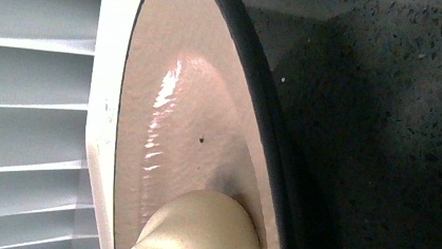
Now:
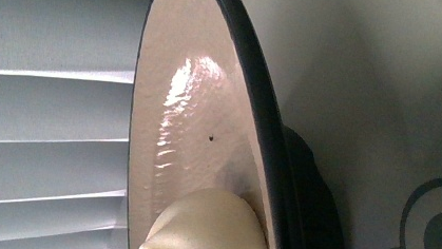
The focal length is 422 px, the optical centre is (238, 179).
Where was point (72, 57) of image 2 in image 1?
[30, 24]
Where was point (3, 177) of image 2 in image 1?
out of view
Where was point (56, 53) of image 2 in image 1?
[19, 21]
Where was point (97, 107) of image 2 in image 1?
[51, 74]
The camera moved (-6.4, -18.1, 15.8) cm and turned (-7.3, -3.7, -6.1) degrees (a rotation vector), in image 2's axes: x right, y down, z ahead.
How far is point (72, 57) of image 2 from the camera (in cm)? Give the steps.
In image 1: (30, 24)
Lens distortion: small
Without the rotation = (30, 24) rotated by (7.3, 3.7, 6.1) degrees = (72, -56)
Disparity in y = -56 - 57 = -113 px
Pixels from centre = -56 - 179 = -235 px
Depth = (focal length * move down - pixels from centre * move ahead) / disparity = (422 * (-18.1) - (-235) * 15.8) / (-113) = (-7638.2 - (-3713)) / (-113) = -3925.2 / (-113) = 34.7 cm
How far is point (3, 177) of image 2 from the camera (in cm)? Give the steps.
In image 1: out of view, so can't triangulate
Depth by eye ~ 53.2 cm
